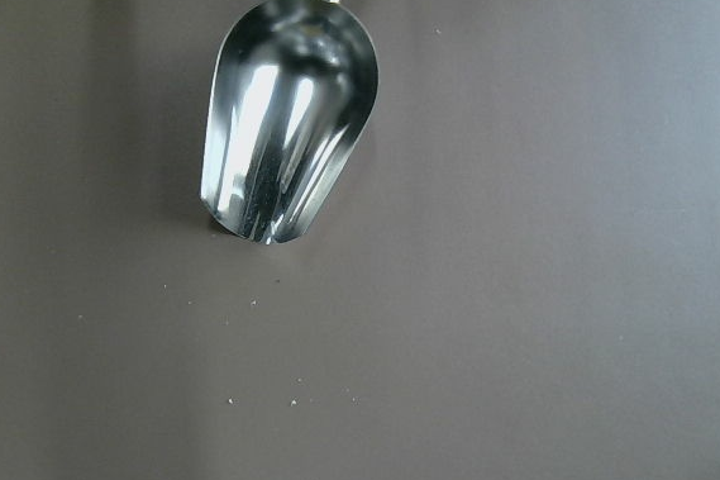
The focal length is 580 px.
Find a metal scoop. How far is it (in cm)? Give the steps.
Pixel: (295, 81)
Edges: (213, 88), (370, 111)
Span in the image = sqrt((370 - 213)^2 + (111 - 88)^2) = 159 px
Physical span: about 9.4 cm
Distance from the camera = focal length * physical span / span in the image = 580 * 9.4 / 159 = 34.3 cm
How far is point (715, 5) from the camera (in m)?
0.415
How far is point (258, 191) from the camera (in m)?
0.358
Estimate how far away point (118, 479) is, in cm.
35.7
